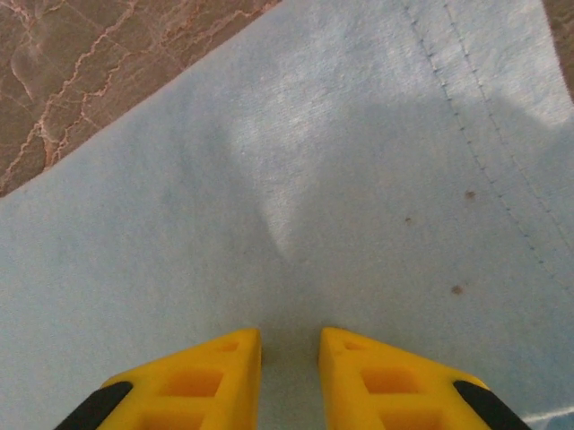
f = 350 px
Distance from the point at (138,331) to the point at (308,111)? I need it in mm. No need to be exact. 81 mm
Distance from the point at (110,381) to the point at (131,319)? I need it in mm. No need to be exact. 43 mm
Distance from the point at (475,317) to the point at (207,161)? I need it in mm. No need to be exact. 80 mm
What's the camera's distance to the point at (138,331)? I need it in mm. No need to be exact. 104 mm
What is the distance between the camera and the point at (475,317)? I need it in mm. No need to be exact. 86 mm
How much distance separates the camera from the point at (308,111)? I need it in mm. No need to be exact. 90 mm
